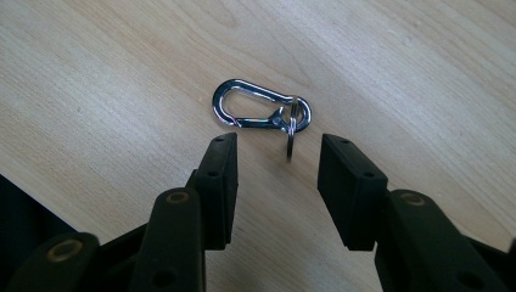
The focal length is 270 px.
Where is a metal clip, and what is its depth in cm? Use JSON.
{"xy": [274, 122], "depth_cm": 13.2}
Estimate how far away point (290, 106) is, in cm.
13.3
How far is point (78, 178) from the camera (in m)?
0.136
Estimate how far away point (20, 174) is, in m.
0.136
